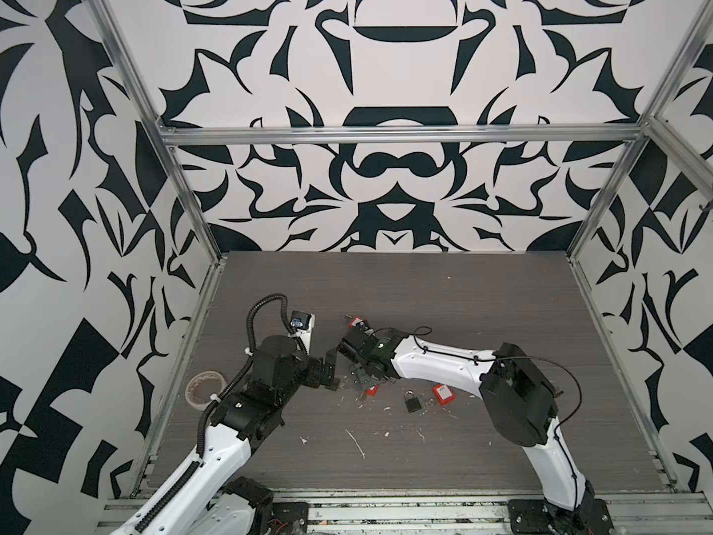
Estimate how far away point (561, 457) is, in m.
0.59
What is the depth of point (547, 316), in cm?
111.8
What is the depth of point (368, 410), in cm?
91.4
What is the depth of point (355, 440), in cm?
86.2
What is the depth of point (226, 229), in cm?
122.0
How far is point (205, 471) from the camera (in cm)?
48.4
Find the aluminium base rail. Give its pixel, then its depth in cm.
(490, 532), 74.3 cm
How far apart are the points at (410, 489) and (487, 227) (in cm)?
80.9
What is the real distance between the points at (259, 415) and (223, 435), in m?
0.05
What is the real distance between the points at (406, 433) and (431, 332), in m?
0.26
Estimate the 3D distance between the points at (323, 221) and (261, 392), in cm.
70.0
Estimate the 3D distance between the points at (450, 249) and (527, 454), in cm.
78.7
